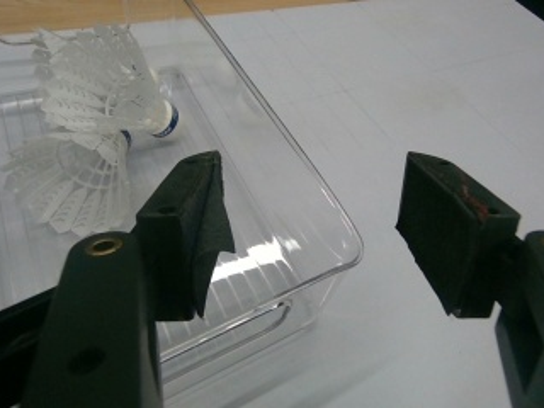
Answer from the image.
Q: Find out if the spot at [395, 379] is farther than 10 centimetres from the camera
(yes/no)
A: Yes
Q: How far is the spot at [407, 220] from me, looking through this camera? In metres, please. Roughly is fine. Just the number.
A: 0.11
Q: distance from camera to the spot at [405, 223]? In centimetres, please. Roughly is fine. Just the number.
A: 11
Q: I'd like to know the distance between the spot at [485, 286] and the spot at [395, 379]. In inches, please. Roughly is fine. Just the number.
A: 6
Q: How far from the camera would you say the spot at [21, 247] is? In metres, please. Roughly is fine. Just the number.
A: 0.22
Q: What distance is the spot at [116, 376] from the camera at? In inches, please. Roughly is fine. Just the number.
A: 2
